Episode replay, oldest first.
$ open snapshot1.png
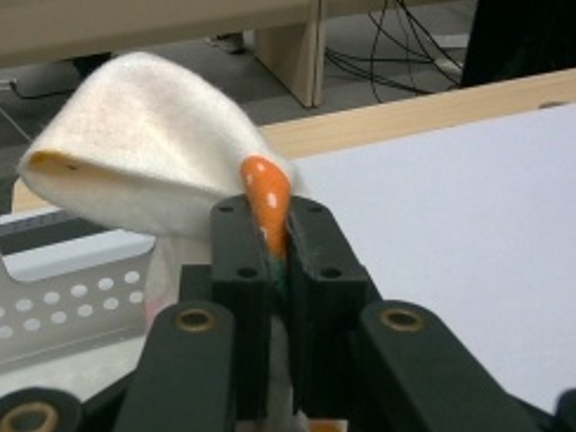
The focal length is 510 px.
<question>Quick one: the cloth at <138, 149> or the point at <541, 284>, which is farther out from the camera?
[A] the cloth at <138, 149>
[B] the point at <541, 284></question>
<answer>B</answer>
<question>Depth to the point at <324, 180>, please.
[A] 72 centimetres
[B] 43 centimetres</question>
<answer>B</answer>
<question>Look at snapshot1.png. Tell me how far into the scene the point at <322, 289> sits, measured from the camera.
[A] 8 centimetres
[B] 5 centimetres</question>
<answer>A</answer>
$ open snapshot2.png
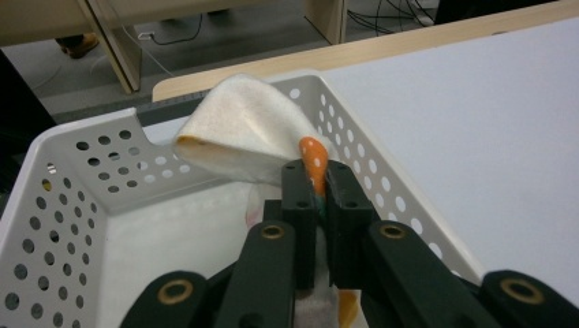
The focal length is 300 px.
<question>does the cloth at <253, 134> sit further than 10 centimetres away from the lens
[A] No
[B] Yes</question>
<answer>B</answer>
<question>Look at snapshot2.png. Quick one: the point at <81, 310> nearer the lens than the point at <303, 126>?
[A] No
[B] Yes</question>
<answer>A</answer>
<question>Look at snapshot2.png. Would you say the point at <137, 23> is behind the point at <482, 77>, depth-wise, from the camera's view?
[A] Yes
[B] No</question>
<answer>A</answer>
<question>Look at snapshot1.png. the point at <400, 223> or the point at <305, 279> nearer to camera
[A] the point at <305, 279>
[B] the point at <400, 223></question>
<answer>A</answer>
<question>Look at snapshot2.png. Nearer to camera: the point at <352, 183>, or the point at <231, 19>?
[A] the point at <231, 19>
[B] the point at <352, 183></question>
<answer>B</answer>
